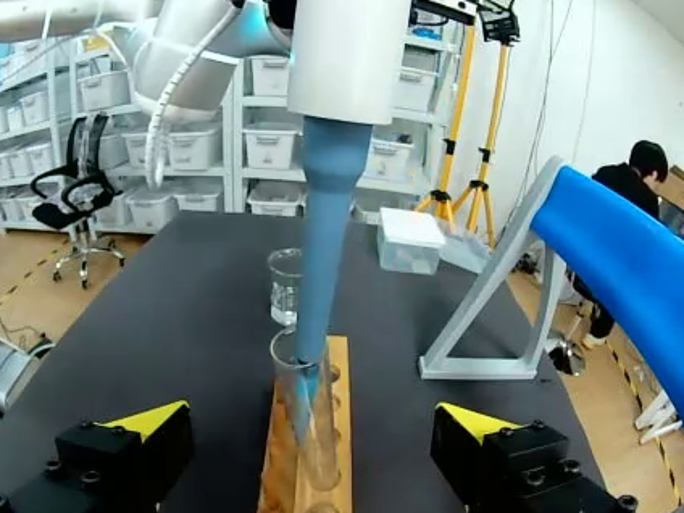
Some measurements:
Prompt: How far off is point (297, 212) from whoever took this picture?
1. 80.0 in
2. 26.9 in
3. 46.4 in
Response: 1.

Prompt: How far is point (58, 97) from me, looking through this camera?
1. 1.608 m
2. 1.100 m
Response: 1.

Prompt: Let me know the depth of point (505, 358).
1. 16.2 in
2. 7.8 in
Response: 1.

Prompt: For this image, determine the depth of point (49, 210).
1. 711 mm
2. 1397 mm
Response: 2.

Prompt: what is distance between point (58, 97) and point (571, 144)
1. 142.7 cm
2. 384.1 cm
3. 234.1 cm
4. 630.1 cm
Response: 2.

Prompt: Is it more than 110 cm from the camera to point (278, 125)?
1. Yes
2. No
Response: 1.

